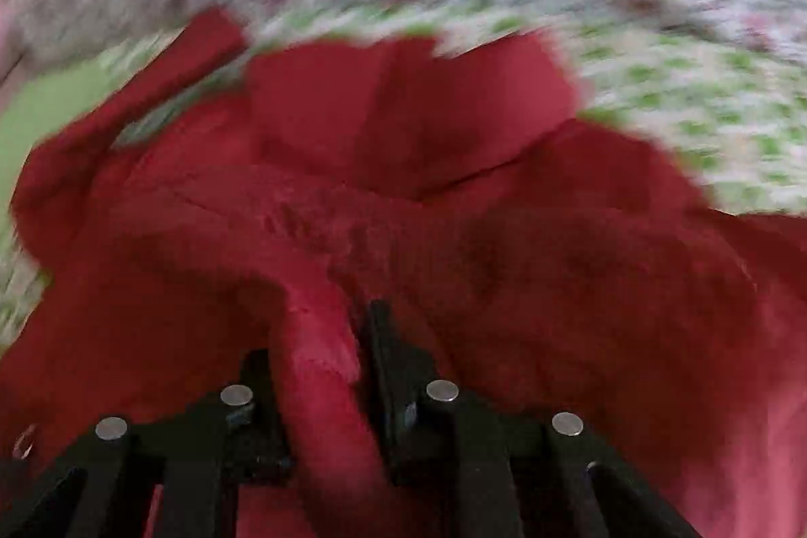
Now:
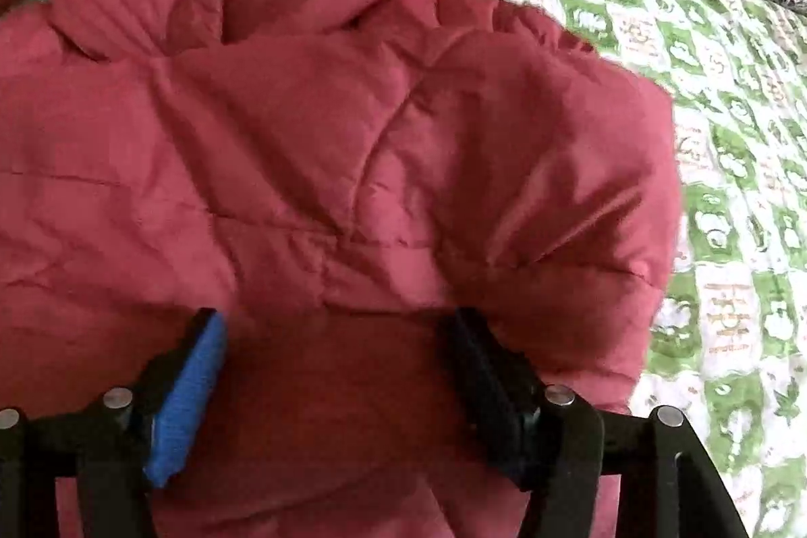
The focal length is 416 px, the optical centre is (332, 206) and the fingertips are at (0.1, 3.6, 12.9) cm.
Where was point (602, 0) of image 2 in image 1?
[710, 120]
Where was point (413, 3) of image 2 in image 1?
[562, 144]
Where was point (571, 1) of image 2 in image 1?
[684, 124]
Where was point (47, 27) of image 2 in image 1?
[238, 124]
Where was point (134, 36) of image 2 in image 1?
[330, 151]
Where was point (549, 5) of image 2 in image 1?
[667, 130]
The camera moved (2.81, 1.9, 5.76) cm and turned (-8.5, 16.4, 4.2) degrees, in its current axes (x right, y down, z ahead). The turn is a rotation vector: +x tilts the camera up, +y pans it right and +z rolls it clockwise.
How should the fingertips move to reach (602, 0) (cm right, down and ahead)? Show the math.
Same point in image 1: (710, 120)
Lens distortion: too large to triangulate
Depth by eye: about 20.9 cm
Right of the camera: about 18.0 cm
Down from the camera: about -13.8 cm
Offset = (right, down, depth) - fingertips = (18.0, -13.8, 20.9) - (0.1, 3.6, 12.9) = (17.9, -17.4, 8.0) cm
Between the fingers? no
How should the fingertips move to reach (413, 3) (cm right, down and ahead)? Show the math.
Same point in image 1: (562, 144)
Lens distortion: too large to triangulate
Depth by eye: about 17.7 cm
Right of the camera: about 3.9 cm
Down from the camera: about -9.6 cm
Offset = (right, down, depth) - fingertips = (3.9, -9.6, 17.7) - (0.1, 3.6, 12.9) = (3.8, -13.2, 4.8) cm
Between the fingers? no
